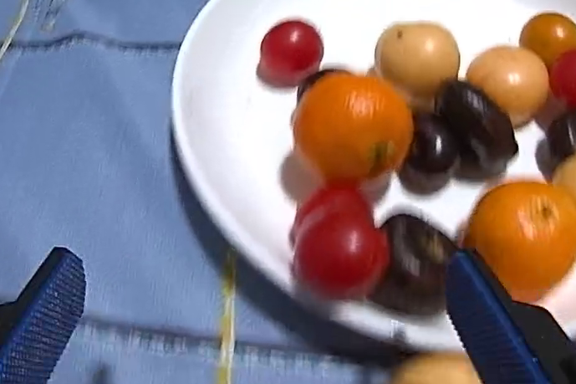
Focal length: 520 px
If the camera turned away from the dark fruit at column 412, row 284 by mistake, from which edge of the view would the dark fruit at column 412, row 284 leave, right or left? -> Right.
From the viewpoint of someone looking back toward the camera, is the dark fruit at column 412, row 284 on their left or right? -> Left.
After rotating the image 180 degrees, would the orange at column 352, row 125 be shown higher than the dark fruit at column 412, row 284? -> No.
